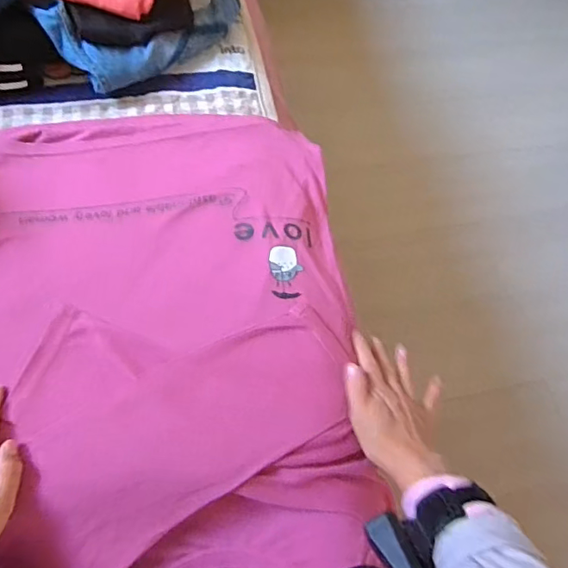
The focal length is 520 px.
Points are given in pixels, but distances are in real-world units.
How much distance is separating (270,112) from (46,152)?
288mm

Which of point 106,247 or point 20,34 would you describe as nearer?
point 106,247

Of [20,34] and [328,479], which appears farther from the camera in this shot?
[20,34]

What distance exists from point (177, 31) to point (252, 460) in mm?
545

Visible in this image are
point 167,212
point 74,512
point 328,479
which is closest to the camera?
point 74,512

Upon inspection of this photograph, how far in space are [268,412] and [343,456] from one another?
92 millimetres

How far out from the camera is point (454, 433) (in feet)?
4.936

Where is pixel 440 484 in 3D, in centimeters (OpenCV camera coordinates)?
(13.6, 17.5, 45.0)

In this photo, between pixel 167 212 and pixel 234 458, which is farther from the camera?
pixel 167 212

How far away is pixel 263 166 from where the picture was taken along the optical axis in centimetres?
64.9

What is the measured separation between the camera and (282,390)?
20.86 inches

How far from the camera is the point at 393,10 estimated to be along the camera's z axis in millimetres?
2052

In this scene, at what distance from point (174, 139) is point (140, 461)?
0.376 meters

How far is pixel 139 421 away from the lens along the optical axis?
500mm

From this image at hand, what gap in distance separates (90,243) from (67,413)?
0.184m

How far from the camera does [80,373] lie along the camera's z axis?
19.92 inches

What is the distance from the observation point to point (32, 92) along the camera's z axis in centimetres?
67.5

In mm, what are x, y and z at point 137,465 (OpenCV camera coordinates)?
(-141, 175, 491)

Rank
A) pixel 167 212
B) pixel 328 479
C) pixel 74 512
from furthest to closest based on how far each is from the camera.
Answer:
1. pixel 167 212
2. pixel 328 479
3. pixel 74 512

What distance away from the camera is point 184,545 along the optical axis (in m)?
0.511

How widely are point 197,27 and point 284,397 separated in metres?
0.507

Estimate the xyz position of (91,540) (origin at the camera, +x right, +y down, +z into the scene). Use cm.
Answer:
(-18.0, 24.1, 47.6)

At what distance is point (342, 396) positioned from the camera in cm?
54.7
